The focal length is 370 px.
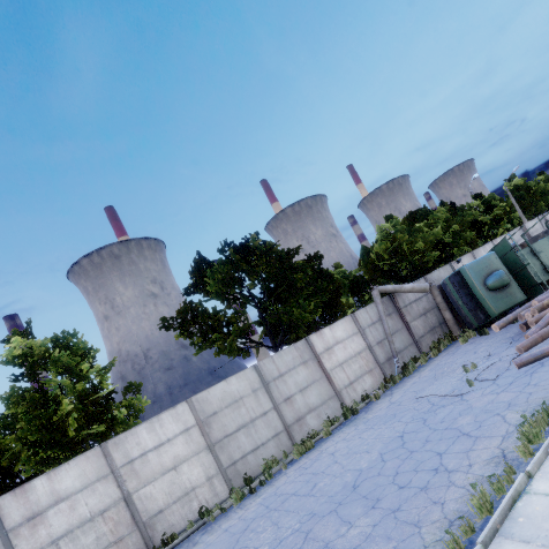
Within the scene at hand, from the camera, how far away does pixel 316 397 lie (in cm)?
1531

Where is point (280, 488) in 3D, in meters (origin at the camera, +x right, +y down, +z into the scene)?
(0.21, 6.63, 10.81)

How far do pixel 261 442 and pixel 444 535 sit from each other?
922 cm

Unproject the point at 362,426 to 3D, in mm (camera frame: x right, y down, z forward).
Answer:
(3191, 5497, 12589)

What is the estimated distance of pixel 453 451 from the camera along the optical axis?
7.59 m

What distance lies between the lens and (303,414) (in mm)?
14758

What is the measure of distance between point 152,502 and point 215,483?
2.03 meters

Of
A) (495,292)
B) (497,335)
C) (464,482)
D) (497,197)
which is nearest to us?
(464,482)

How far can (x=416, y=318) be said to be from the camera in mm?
19266

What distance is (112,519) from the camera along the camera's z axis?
1099cm

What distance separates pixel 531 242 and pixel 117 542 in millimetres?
22705

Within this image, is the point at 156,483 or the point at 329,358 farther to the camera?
the point at 329,358

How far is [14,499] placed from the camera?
10.4 meters

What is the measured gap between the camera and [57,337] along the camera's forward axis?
1471 cm

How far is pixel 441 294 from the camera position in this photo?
61.3 feet

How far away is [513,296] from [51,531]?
19284mm

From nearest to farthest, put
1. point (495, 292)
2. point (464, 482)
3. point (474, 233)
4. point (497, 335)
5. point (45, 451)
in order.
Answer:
point (464, 482) < point (45, 451) < point (497, 335) < point (495, 292) < point (474, 233)

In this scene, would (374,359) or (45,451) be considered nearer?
(45,451)

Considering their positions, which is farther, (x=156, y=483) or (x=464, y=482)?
(x=156, y=483)

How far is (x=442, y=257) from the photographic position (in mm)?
26205

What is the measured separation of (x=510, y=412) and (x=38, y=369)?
48.6ft

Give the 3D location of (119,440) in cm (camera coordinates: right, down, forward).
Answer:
(-497, 541, 1192)

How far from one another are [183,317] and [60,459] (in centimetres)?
723
